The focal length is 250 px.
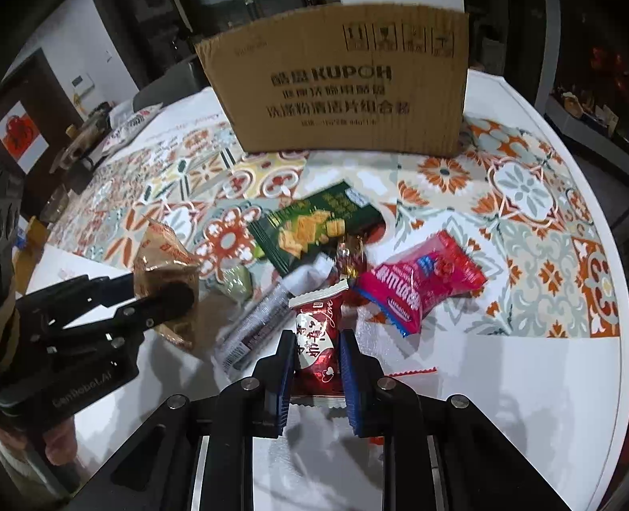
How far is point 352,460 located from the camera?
10.5cm

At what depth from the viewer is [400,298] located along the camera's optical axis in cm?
12.7

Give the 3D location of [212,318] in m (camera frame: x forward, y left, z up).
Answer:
(0.173, 0.078, -0.047)

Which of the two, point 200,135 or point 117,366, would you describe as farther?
point 200,135

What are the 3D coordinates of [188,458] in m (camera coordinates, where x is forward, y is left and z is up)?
(0.043, 0.035, -0.054)

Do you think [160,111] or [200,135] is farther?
[160,111]

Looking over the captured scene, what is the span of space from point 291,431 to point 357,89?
0.257 metres

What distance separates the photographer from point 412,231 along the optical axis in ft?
0.574

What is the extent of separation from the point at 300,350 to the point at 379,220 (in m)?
0.114

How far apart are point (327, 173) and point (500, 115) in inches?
11.72

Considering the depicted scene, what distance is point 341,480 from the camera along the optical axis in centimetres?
9.9

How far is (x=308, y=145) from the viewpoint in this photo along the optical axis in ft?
0.799

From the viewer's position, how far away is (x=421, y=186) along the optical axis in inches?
7.76

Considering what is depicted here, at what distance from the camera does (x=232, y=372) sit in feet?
0.460

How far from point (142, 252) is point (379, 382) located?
147mm

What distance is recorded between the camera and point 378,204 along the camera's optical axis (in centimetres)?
19.5

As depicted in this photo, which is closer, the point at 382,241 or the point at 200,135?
the point at 382,241
